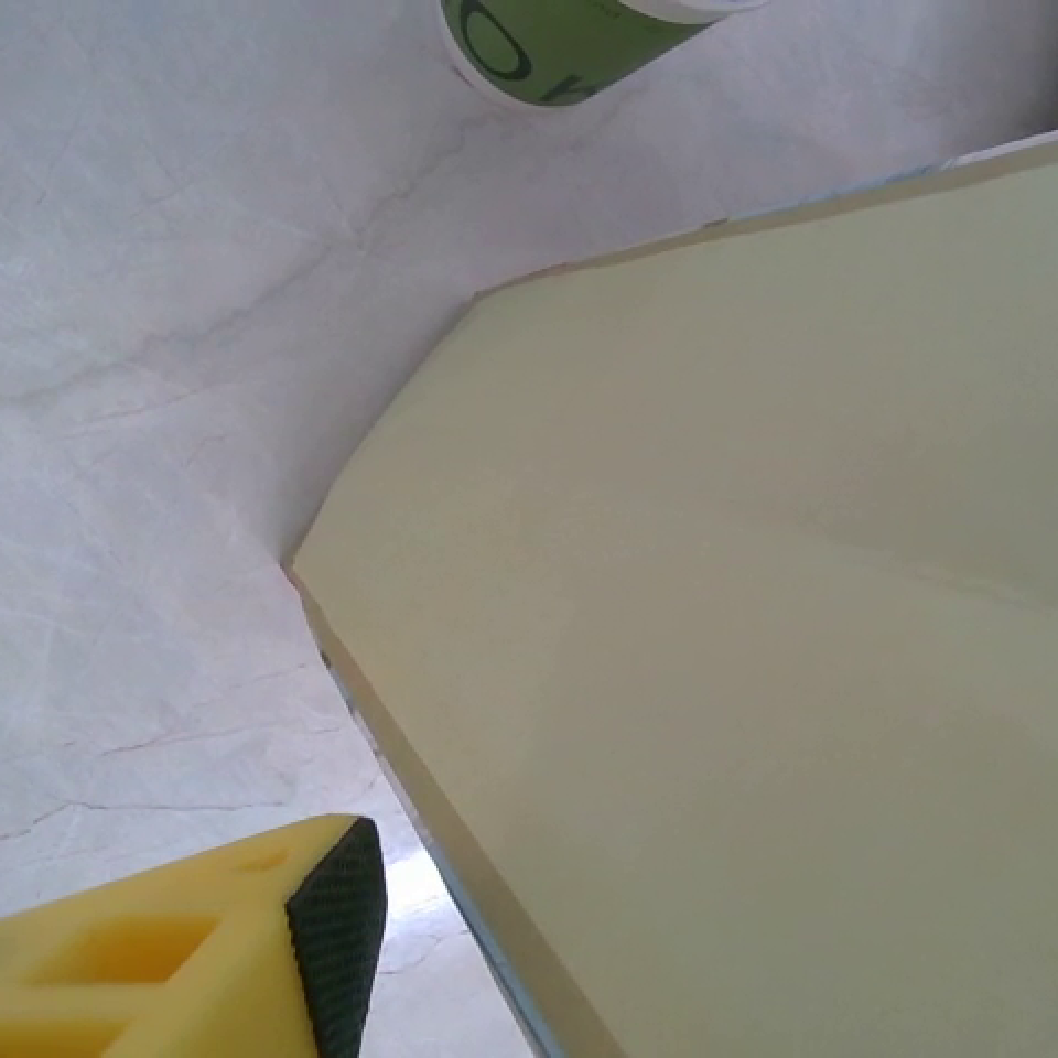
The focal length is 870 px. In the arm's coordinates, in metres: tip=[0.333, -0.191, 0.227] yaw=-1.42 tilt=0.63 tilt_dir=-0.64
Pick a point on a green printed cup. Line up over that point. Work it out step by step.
Green printed cup: at (536, 54)
Spot straight below the gripper: (311, 627)
Error right in the image: about 0.057 m
Error up in the image: about 0.170 m
Image right, in the arm's axes = (cos(yaw), sin(yaw)) = (cos(-1.42), sin(-1.42)) = (0.150, -0.989)
Image up, in the arm's axes = (-sin(yaw), cos(yaw)) = (0.989, 0.150)
Move = error right * image right + error up * image up = 0.057 * (0.150, -0.989) + 0.170 * (0.989, 0.150) = (0.177, -0.031) m
New position = tip + move = (0.333, -0.191) + (0.177, -0.031) = (0.510, -0.222) m
Length of the move = sqrt(0.177^2 + (-0.031)^2) = 0.180 m
Lined up before the move (within 0.02 m)? 0.180 >= 0.02, so no
